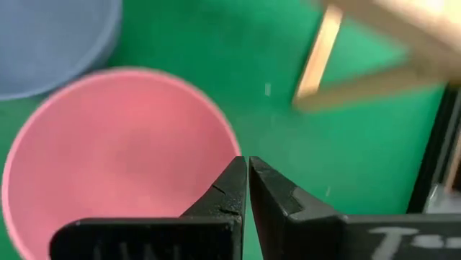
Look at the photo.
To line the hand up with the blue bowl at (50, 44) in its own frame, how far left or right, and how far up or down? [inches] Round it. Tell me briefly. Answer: It's 7 in to the left and 2 in up.
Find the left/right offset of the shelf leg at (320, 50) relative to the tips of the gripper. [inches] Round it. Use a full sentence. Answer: The lateral shift required before the jaws line up with the shelf leg at (320, 50) is 3 in to the right.
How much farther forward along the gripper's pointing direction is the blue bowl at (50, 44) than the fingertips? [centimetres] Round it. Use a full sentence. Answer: To be level with the blue bowl at (50, 44), the gripper must still advance 14 cm.
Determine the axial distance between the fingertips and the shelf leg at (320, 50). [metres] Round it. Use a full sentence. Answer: The forward distance from the fingertips along the gripper's pointing direction to the shelf leg at (320, 50) is 0.17 m.
